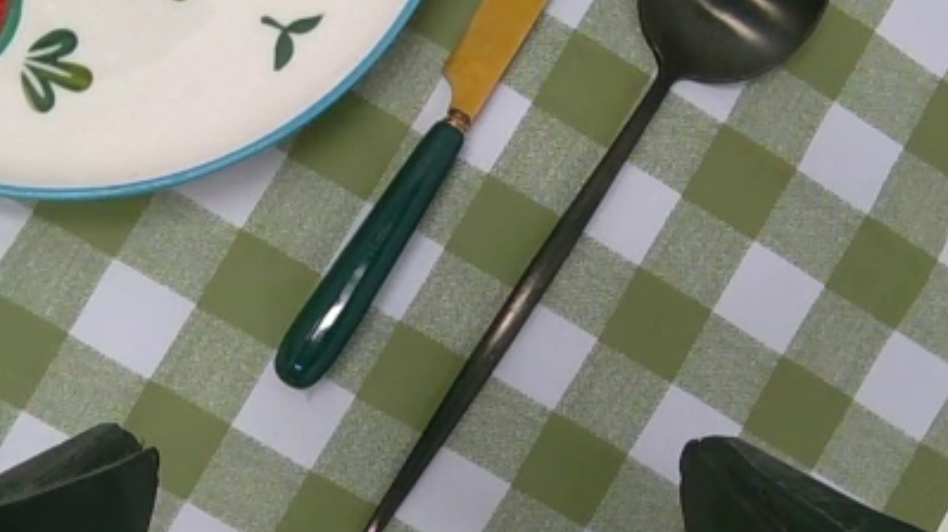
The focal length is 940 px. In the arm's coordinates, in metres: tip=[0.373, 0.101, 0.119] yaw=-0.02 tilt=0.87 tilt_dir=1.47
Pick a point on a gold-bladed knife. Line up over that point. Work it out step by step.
Gold-bladed knife: at (471, 93)
Going straight down, the gripper lands at: (380, 400)
Offset right in the picture ≈ 0.023 m
Offset up in the picture ≈ 0.084 m
Picture right, in the arm's axes = (cos(yaw), sin(yaw)) = (cos(-0.02), sin(-0.02)) = (1.000, -0.020)
Picture up, in the arm's axes = (-sin(yaw), cos(yaw)) = (0.020, 1.000)
Move = offset right × picture right + offset up × picture up = 0.023 × (1.000, -0.020) + 0.084 × (0.020, 1.000) = (0.025, 0.084) m
New position = tip + move = (0.373, 0.101) + (0.025, 0.084) = (0.398, 0.185) m
Length of the move = √(0.025² + 0.084²) = 0.088 m
Lined up before the move (within 0.02 m)? 0.088 ≥ 0.02, so no
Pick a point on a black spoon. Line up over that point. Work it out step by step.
Black spoon: at (626, 153)
Going straight down, the gripper lands at: (380, 400)
Offset right in the picture ≈ 0.066 m
Offset up in the picture ≈ 0.068 m
Picture right, in the arm's axes = (cos(yaw), sin(yaw)) = (cos(-0.02), sin(-0.02)) = (1.000, -0.020)
Picture up, in the arm's axes = (-sin(yaw), cos(yaw)) = (0.020, 1.000)
Move = offset right × picture right + offset up × picture up = 0.066 × (1.000, -0.020) + 0.068 × (0.020, 1.000) = (0.067, 0.067) m
New position = tip + move = (0.373, 0.101) + (0.067, 0.067) = (0.440, 0.168) m
Length of the move = √(0.067² + 0.067²) = 0.095 m
Lined up before the move (within 0.02 m)? 0.095 ≥ 0.02, so no
